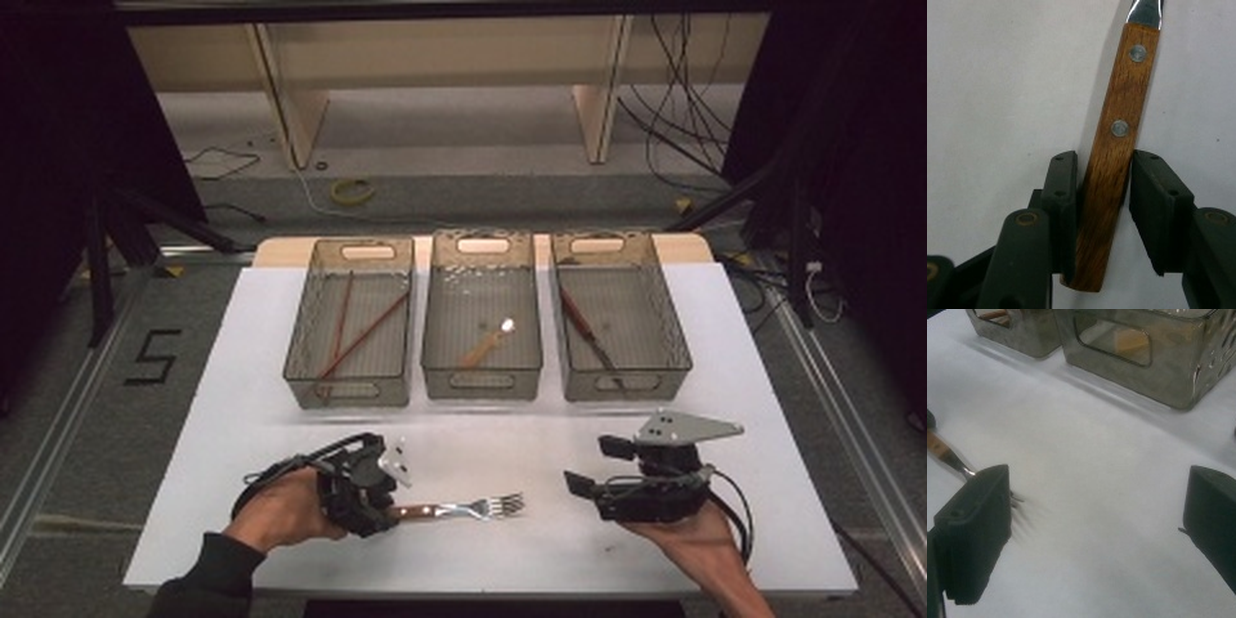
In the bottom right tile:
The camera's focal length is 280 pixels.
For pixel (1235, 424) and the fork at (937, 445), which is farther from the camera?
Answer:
It's the fork at (937, 445).
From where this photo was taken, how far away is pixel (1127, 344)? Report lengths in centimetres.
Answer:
The camera is 28.3cm from pixel (1127, 344).
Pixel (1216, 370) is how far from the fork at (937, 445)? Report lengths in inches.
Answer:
They're about 9.6in apart.
